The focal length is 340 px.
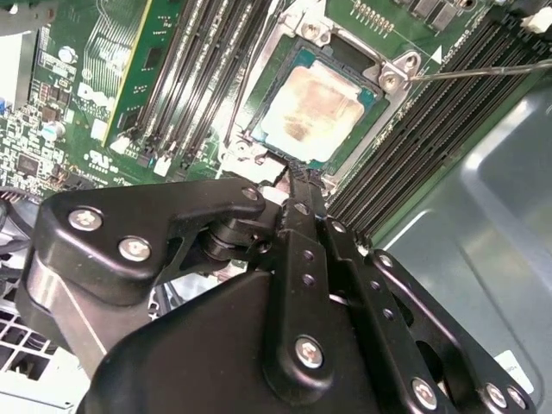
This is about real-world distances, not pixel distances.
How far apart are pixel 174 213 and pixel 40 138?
0.161 m

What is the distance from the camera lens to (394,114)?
0.182 meters

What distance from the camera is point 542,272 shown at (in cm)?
13.5

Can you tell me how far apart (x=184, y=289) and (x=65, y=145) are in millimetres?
139

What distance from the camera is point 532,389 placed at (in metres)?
0.121

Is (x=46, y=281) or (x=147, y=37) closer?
(x=46, y=281)

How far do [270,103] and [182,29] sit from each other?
0.174 feet

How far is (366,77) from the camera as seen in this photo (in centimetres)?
17.0

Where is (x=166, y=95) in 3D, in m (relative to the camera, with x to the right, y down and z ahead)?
(-0.056, -0.057, 0.176)

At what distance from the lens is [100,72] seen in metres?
0.173

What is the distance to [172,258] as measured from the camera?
0.095 meters

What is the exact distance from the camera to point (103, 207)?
2.93 inches

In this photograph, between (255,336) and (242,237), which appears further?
(242,237)

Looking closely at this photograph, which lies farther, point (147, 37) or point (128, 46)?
point (128, 46)

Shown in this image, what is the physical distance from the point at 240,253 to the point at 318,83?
0.325 ft

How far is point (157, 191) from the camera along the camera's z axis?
0.090m

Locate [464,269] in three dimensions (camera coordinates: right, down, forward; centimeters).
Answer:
(9.4, 3.2, 16.7)
